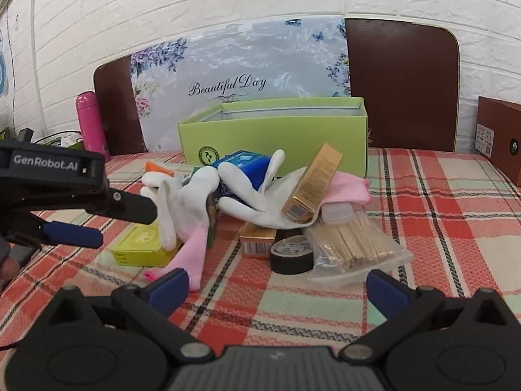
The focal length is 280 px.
Q1. is the tan box at (x=303, y=202) thinner than 0.04m across
A1. yes

